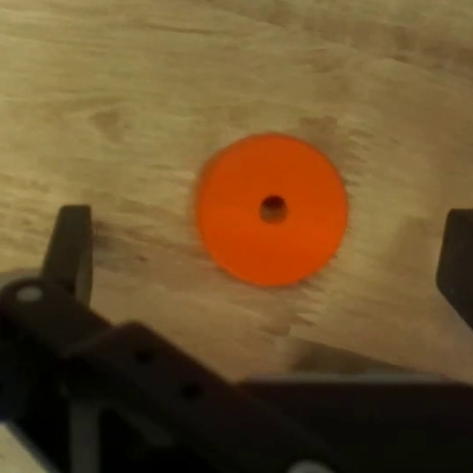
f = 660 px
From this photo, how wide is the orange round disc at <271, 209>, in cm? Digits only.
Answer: 3.7
